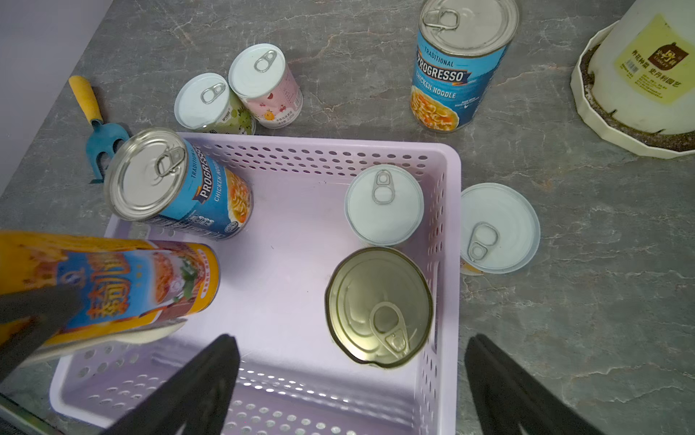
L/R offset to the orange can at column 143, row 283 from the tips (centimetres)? Just about 15.2 centimetres to the left.
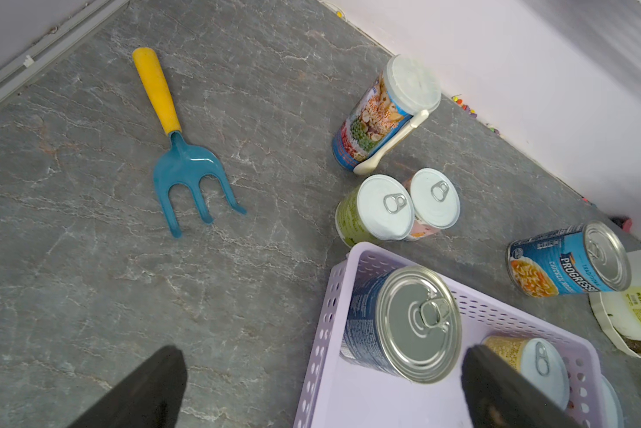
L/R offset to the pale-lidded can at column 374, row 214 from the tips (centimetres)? Just about 6.2 centimetres to the right.
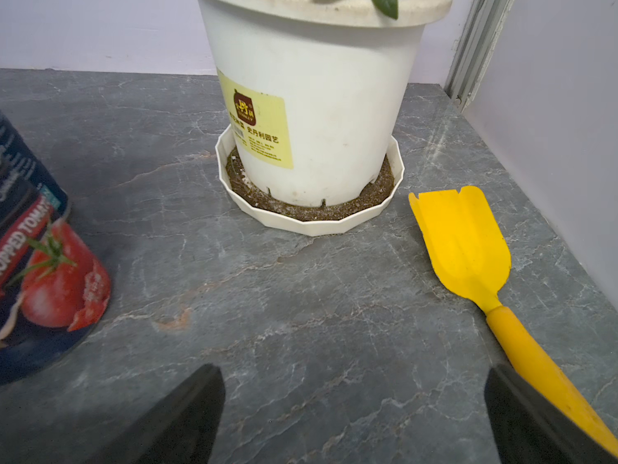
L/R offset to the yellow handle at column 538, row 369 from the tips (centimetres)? Just about 10.9 centimetres to the right.
